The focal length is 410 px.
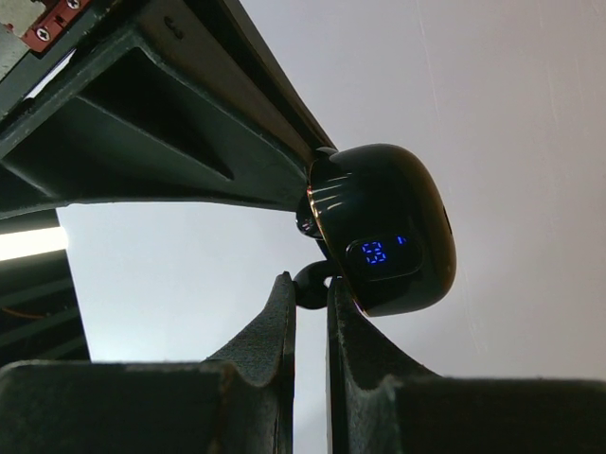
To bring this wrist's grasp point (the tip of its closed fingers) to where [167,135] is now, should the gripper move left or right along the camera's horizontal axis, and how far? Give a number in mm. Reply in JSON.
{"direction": "left", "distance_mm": 41}

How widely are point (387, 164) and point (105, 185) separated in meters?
0.083

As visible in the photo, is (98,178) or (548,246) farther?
(548,246)

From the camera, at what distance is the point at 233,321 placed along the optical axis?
0.689 metres

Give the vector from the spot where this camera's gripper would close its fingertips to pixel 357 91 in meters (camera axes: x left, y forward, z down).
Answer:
(-0.076, 0.455, -0.220)

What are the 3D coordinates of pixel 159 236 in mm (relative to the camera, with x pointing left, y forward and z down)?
(245, 709, 17)

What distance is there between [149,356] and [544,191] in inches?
27.60

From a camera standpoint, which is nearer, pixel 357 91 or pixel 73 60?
pixel 73 60

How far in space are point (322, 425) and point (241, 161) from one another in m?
0.076

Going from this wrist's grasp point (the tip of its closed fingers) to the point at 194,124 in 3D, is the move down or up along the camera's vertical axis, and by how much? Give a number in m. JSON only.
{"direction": "up", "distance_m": 0.047}

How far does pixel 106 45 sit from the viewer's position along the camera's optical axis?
8.2 centimetres

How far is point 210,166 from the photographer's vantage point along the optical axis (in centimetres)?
12.2

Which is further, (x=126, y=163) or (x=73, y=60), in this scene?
(x=126, y=163)

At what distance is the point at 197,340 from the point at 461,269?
453mm

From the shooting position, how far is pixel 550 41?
53.0cm

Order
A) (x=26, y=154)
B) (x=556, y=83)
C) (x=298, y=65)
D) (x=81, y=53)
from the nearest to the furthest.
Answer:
1. (x=81, y=53)
2. (x=26, y=154)
3. (x=556, y=83)
4. (x=298, y=65)

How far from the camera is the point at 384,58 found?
589 millimetres

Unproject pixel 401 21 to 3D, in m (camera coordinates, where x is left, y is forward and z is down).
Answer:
(-0.141, 0.578, -0.294)

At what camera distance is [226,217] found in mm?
671

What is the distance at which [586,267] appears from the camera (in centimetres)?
54.8

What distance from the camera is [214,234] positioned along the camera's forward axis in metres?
0.681

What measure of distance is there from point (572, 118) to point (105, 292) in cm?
79.9

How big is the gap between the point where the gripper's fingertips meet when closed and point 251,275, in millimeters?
534

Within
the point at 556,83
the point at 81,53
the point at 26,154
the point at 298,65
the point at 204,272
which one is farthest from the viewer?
the point at 204,272

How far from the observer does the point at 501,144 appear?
56.0cm

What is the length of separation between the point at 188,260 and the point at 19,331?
1.572m

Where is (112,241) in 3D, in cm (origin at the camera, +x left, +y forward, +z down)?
(33.8, 73.6, 2.6)
